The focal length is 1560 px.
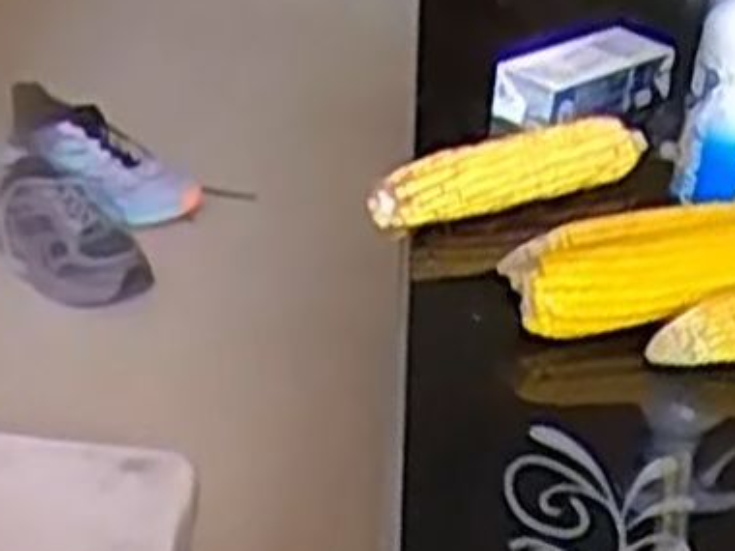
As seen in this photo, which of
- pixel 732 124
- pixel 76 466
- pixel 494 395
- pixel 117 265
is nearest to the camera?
pixel 494 395

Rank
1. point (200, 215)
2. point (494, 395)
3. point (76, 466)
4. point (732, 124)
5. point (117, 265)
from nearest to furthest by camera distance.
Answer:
point (494, 395) → point (732, 124) → point (76, 466) → point (117, 265) → point (200, 215)

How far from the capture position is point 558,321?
32.43 inches

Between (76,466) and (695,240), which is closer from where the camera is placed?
(695,240)

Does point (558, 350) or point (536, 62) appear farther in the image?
point (536, 62)

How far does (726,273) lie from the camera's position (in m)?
0.835

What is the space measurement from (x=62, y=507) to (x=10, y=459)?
0.069 metres

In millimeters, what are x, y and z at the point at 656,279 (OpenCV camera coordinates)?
(153, 2, 826)

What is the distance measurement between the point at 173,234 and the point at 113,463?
0.831 meters

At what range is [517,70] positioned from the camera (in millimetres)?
1093

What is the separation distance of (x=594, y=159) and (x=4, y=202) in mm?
945

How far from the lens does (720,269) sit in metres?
0.837

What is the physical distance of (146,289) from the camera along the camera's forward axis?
1717 mm

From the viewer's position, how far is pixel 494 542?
69.9cm

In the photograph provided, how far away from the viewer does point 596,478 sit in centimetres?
74.4

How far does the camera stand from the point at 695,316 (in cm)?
81.9

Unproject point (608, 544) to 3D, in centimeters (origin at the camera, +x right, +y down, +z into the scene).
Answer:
(10.7, 12.0, 69.5)

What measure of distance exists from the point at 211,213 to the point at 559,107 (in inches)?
34.30

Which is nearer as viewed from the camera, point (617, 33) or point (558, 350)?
point (558, 350)

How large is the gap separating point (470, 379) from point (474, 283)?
0.128m

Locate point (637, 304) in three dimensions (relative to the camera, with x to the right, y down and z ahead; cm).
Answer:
(14.3, 1.5, 82.5)

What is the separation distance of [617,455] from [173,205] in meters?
1.050

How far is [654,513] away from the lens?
71.2 cm
